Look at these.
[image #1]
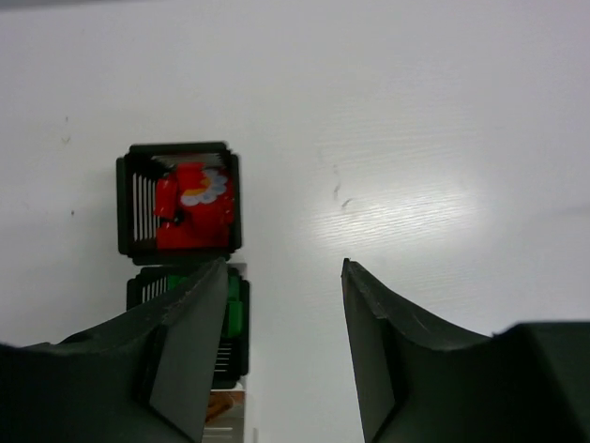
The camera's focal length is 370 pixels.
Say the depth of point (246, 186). 14.5 in
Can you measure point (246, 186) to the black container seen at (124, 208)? 5.3 in
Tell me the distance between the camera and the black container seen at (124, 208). 10.1 in
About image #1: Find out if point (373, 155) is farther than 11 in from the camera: yes
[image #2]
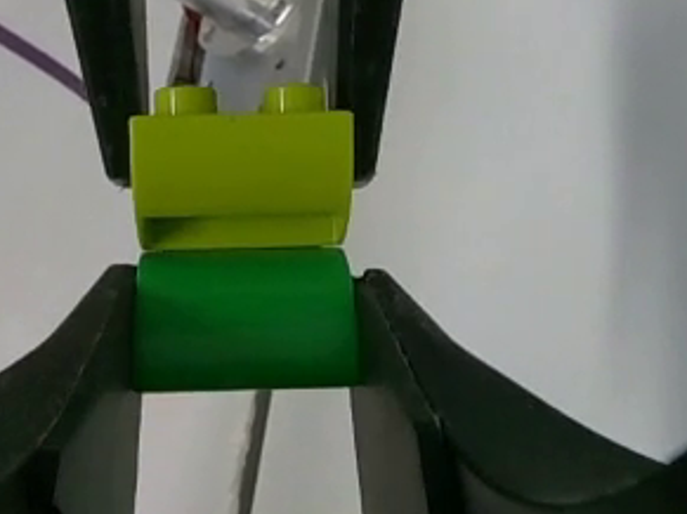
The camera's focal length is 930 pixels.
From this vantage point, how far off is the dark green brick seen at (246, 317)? 5.2 in
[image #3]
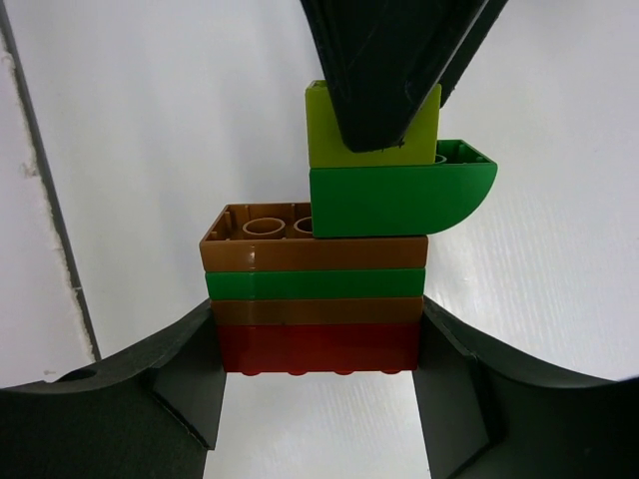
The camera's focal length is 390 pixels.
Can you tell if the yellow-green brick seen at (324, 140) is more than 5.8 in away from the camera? no
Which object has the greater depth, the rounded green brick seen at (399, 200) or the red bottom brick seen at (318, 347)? the red bottom brick
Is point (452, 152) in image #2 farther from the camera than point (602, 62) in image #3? yes
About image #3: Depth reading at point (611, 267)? 10.3 in
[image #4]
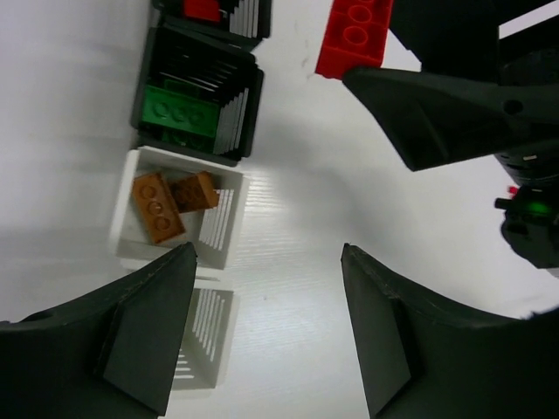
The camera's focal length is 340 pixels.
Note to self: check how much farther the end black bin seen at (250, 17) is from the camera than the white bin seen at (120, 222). 2.1 in
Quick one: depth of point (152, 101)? 11.5 in
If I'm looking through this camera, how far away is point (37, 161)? 11.2 in
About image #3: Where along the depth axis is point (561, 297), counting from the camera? 10.5 in
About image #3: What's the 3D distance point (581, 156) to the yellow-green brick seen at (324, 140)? 9.5 in
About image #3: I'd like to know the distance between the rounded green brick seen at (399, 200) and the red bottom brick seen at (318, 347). 2.1 in
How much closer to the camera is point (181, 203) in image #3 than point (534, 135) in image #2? 2.7 in
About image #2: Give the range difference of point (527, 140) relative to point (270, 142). 9.5 in
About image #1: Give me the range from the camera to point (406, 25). 15.2 in
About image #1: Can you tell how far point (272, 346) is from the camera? 14.4 in
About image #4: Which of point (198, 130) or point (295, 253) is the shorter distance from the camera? point (198, 130)
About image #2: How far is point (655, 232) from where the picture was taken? 12.8 in
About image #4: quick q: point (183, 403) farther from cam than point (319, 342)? no
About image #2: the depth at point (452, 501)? 3.0 in
